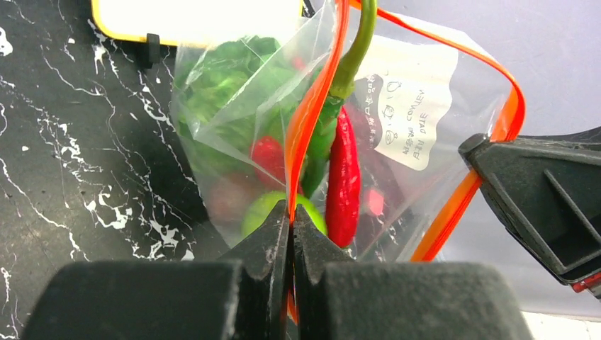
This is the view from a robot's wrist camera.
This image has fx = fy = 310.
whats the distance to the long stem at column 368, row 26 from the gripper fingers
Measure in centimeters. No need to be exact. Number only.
9
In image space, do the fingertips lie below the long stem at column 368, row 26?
yes
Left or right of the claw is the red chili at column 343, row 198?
right
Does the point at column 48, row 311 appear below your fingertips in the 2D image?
yes
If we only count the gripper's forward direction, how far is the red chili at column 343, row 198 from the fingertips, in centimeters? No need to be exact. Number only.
1
